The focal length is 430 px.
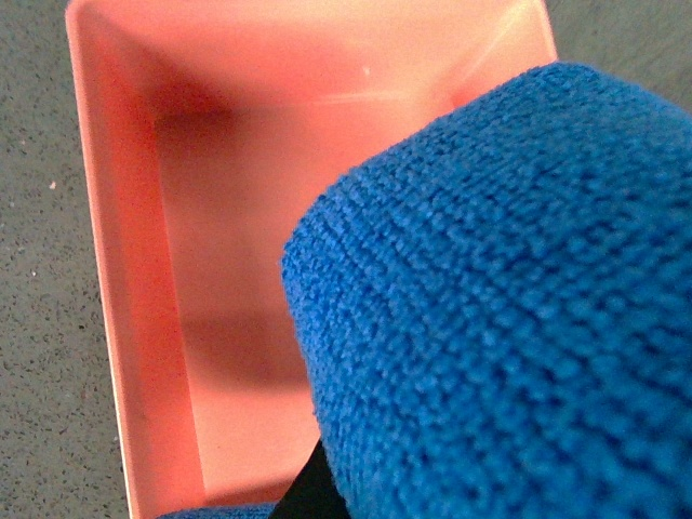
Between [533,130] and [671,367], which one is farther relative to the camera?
[533,130]

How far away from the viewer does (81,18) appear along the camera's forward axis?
190 mm

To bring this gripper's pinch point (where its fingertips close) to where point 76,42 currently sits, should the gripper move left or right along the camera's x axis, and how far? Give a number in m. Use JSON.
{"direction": "left", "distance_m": 0.126}

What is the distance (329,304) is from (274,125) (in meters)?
0.263

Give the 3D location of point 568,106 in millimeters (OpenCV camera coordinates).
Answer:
(36, -26, 70)

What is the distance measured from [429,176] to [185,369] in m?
0.241

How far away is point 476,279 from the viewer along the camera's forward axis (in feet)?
0.185

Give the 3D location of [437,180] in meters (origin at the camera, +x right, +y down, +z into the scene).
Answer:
(0.015, -0.014, 0.071)

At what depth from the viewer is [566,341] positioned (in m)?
0.046

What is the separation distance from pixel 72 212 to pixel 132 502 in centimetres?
19.1

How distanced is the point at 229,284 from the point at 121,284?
0.331ft

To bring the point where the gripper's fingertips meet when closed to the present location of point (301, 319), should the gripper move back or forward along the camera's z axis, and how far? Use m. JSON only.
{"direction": "back", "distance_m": 0.021}

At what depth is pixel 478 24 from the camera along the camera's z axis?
262mm

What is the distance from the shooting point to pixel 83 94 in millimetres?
184

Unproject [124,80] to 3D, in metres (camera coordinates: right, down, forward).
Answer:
(-0.123, -0.103, 0.237)

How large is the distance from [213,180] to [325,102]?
0.331 ft

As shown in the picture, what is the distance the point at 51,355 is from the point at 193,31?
20.7 cm

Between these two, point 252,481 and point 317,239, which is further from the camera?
point 252,481

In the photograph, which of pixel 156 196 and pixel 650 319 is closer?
pixel 650 319

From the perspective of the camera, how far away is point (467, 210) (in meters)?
0.063

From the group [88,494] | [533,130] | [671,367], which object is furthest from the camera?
[88,494]

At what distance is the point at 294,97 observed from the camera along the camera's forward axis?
305 mm

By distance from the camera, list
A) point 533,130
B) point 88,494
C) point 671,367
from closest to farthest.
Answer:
point 671,367 < point 533,130 < point 88,494

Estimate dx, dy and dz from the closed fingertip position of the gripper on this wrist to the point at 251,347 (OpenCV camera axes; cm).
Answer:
(-7.0, 3.2, 18.2)

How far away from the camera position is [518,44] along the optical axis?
264mm

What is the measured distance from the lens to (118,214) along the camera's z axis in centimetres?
19.6

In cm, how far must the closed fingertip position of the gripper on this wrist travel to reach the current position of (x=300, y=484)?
4.3
